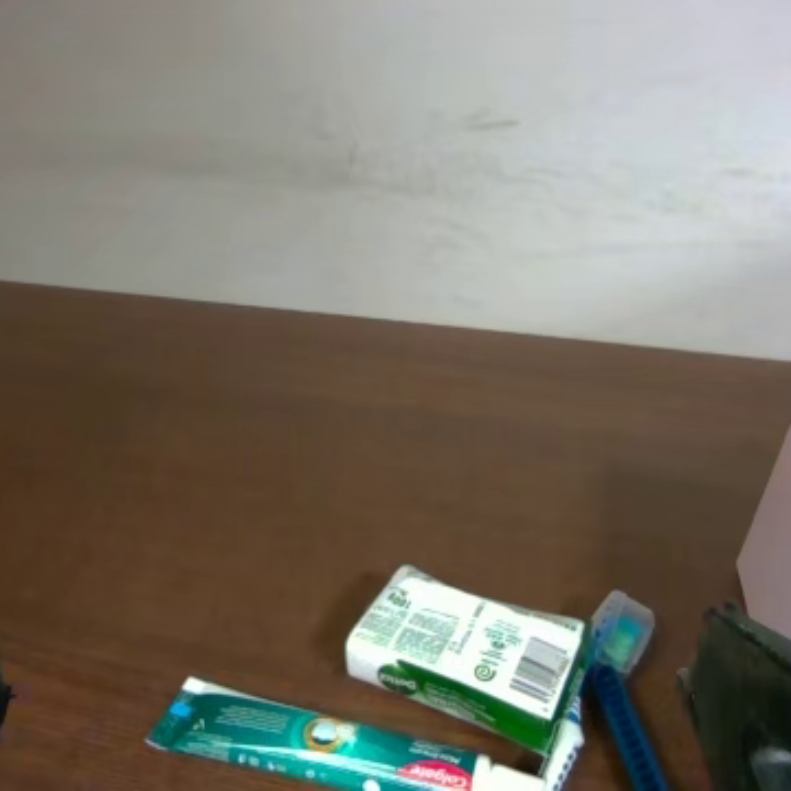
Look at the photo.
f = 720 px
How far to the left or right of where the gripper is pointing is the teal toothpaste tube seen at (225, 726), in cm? left: 4.7
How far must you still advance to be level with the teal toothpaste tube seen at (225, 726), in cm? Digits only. 11.6
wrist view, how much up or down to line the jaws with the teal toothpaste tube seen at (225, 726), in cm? down: 15.8
